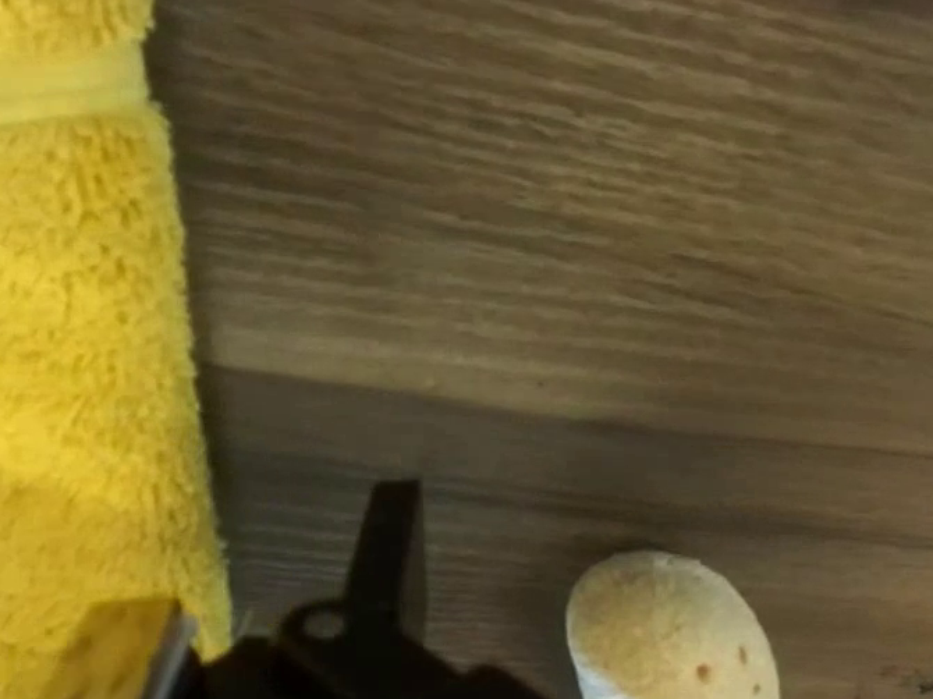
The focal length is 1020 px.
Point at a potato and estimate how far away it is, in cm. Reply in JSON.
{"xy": [673, 646], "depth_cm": 20.6}
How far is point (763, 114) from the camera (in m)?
0.169
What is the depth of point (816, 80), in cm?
16.8
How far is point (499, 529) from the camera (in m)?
0.207
